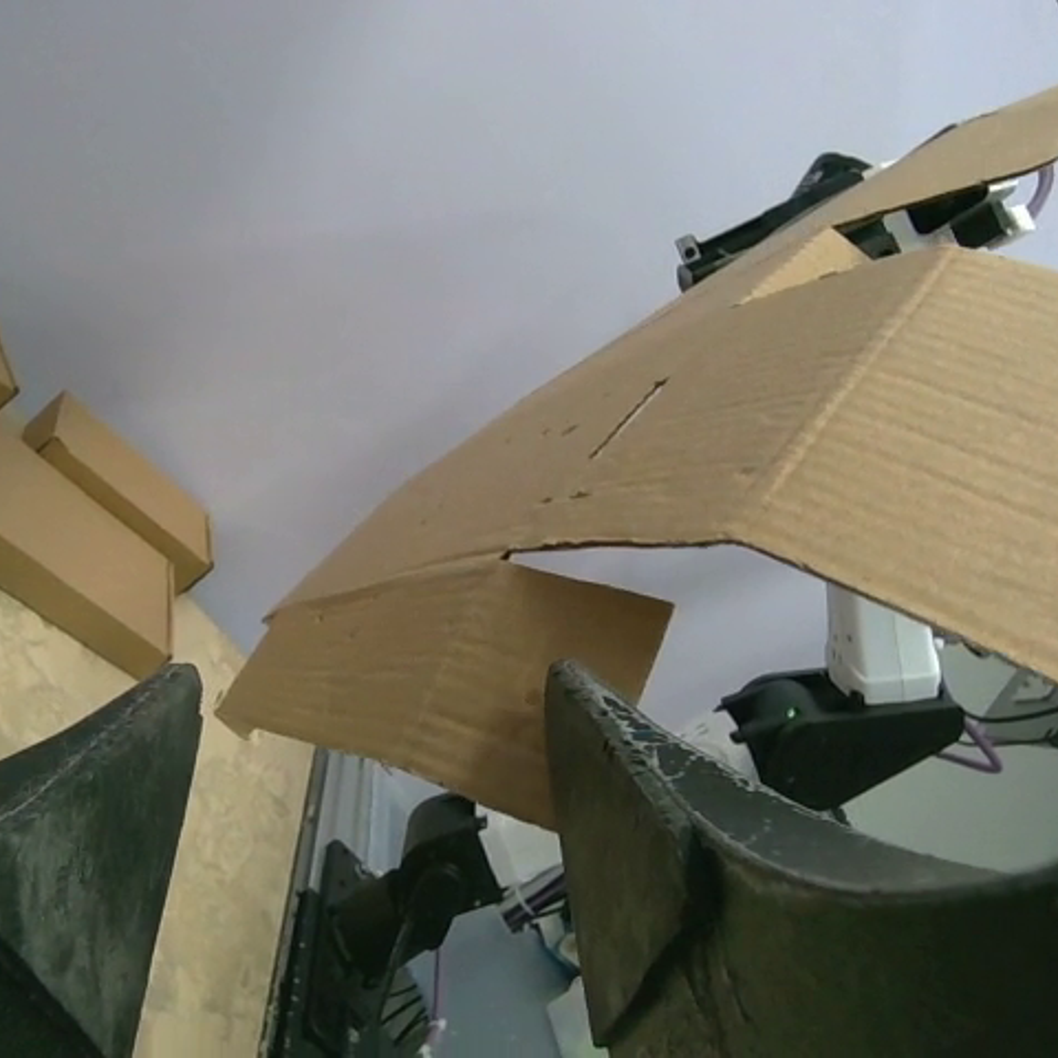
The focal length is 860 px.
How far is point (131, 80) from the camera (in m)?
0.752
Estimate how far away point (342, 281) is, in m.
0.804
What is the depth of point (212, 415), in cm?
83.7
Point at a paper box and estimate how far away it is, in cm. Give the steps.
Pixel: (67, 435)
Opposite edges: (45, 407), (210, 567)
Apparent size = sqrt((210 - 45)^2 + (567 - 407)^2) = 230 px
Real size ≈ 19.6 cm
Depth = focal length * real size / apparent size = 860 * 19.6 / 230 = 73.3 cm
